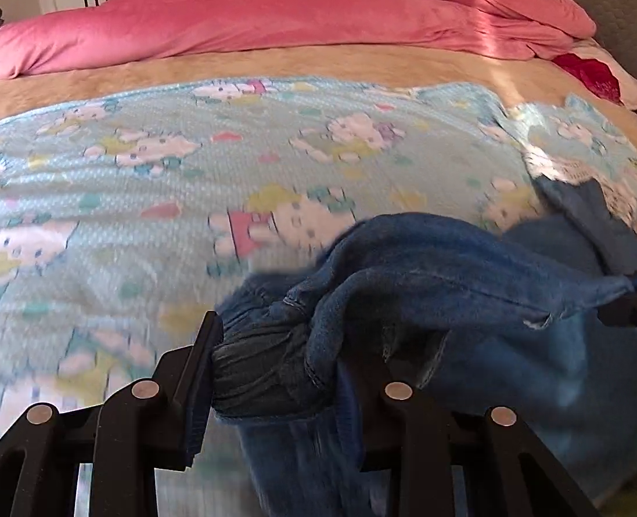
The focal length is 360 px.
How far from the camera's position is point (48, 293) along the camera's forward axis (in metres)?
0.208

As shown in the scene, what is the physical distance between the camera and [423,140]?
1.260 ft

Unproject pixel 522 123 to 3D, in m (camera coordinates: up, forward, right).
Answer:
(0.197, 0.457, 0.320)

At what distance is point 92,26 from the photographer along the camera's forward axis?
482mm

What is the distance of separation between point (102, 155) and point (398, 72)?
481mm

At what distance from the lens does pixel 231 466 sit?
0.512 feet

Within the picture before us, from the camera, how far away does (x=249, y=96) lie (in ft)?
1.412

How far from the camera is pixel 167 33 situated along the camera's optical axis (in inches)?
20.78

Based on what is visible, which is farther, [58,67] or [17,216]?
[58,67]

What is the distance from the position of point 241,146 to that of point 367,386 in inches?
12.41

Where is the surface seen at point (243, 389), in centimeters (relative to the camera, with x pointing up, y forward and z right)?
(-3.7, 9.4, -2.0)

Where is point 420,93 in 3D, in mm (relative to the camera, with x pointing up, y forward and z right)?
(238, 475, 157)

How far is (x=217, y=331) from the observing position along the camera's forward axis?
103 mm

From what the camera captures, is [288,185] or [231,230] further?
[288,185]

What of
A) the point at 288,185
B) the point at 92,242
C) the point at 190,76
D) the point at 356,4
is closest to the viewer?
the point at 92,242

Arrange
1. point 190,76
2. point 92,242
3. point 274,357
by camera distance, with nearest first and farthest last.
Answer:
point 274,357 → point 92,242 → point 190,76

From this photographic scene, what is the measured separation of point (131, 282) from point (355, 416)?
206 millimetres

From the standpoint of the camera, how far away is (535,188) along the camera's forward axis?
34.7cm

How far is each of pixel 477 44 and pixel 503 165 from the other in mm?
638

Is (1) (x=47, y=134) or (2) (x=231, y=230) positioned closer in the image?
(2) (x=231, y=230)

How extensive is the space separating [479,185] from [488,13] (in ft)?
3.097

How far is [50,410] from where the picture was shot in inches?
2.29

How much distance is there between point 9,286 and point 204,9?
0.616m
